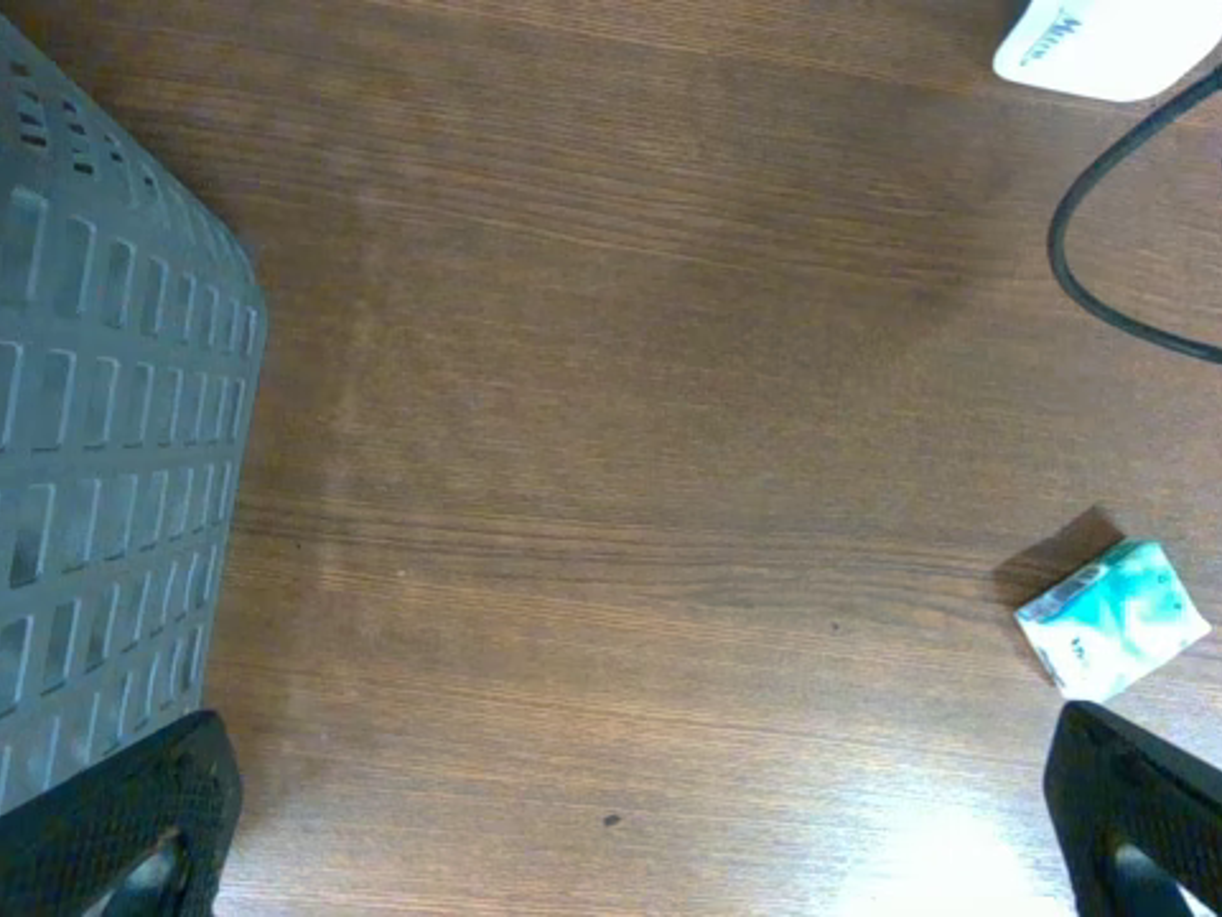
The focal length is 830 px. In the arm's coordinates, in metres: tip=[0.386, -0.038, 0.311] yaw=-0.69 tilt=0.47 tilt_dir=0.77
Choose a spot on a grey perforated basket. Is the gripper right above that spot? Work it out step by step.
Grey perforated basket: at (11, 485)
Going straight down, the gripper lands at: (615, 534)
Offset right in the picture ≈ -0.158 m
Offset up in the picture ≈ 0.028 m
Picture right, in the arm's axes = (cos(yaw), sin(yaw)) = (cos(-0.69), sin(-0.69)) = (0.771, -0.637)
Picture up, in the arm's axes = (-sin(yaw), cos(yaw)) = (0.637, 0.771)
Move = offset right × picture right + offset up × picture up = -0.158 × (0.771, -0.637) + 0.028 × (0.637, 0.771) = (-0.104, 0.122) m
New position = tip + move = (0.386, -0.038) + (-0.104, 0.122) = (0.282, 0.084) m
Distance to move = √((-0.104)² + 0.122²) = 0.160 m
Lined up (within 0.02 m)? 0.160 ≥ 0.02, so no
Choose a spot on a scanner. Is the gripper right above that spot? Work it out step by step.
Scanner: at (1116, 39)
Going straight down, the gripper lands at: (615, 534)
Offset right in the picture ≈ 0.228 m
Offset up in the picture ≈ 0.232 m
Picture right, in the arm's axes = (cos(yaw), sin(yaw)) = (cos(-0.69), sin(-0.69)) = (0.771, -0.637)
Picture up, in the arm's axes = (-sin(yaw), cos(yaw)) = (0.637, 0.771)
Move = offset right × picture right + offset up × picture up = 0.228 × (0.771, -0.637) + 0.232 × (0.637, 0.771) = (0.324, 0.034) m
New position = tip + move = (0.386, -0.038) + (0.324, 0.034) = (0.710, -0.004) m
Distance to move = √(0.324² + 0.034²) = 0.326 m
Lined up (within 0.02 m)? 0.326 ≥ 0.02, so no
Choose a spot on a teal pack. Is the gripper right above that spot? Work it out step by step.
Teal pack: at (1116, 620)
Going straight down, the gripper lands at: (615, 534)
Offset right in the picture ≈ 0.242 m
Offset up in the picture ≈ -0.039 m
Picture right, in the arm's axes = (cos(yaw), sin(yaw)) = (cos(-0.69), sin(-0.69)) = (0.771, -0.637)
Picture up, in the arm's axes = (-sin(yaw), cos(yaw)) = (0.637, 0.771)
Move = offset right × picture right + offset up × picture up = 0.242 × (0.771, -0.637) + (-0.039) × (0.637, 0.771) = (0.162, -0.184) m
New position = tip + move = (0.386, -0.038) + (0.162, -0.184) = (0.548, -0.222) m
Distance to move = √(0.162² + (-0.184)²) = 0.245 m
Lined up (within 0.02 m)? 0.245 ≥ 0.02, so no
